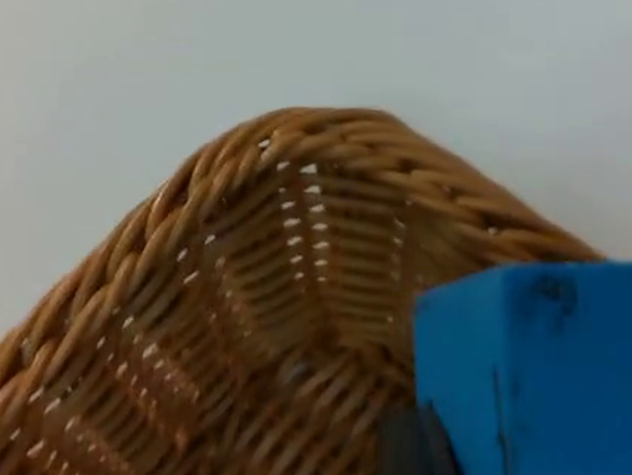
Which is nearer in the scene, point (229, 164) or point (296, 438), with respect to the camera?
point (229, 164)

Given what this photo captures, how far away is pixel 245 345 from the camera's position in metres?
0.22

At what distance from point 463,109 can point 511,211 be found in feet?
0.31

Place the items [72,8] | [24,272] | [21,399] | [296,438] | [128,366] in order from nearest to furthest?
1. [21,399]
2. [128,366]
3. [296,438]
4. [24,272]
5. [72,8]

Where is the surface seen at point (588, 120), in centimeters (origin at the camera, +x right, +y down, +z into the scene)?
(8.2, -3.5, 27.4)

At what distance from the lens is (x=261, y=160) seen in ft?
0.64

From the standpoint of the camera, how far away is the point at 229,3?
0.983 ft

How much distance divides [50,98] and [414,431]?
0.708ft

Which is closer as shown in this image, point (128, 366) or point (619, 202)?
point (128, 366)

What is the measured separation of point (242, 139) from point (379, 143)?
30 mm

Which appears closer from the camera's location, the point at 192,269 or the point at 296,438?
the point at 192,269

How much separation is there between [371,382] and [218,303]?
4.7cm

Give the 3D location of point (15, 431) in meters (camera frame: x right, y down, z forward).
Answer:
(-0.061, 0.039, 0.182)

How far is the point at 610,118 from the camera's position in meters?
0.27

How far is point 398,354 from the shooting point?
23.0 cm

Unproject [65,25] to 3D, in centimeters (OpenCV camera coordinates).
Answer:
(-8.4, -7.1, 29.9)

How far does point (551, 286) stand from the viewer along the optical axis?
0.09m

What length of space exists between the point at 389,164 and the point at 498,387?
0.367ft

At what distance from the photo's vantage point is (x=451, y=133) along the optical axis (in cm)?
27.5

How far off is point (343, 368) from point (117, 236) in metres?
0.07

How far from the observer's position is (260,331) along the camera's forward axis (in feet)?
0.73

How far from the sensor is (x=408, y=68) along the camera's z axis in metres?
0.28

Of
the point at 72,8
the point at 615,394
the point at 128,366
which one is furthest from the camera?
the point at 72,8
